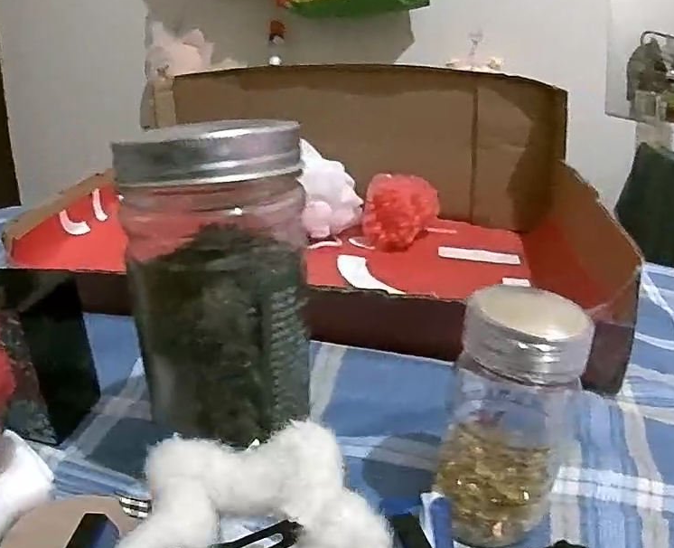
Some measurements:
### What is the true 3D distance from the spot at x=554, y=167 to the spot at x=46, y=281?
I'd say 41.2 centimeters.

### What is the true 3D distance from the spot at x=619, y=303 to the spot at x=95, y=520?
I'd say 23.0 centimeters.

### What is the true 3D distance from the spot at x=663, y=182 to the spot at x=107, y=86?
I'd say 146.4 centimeters.

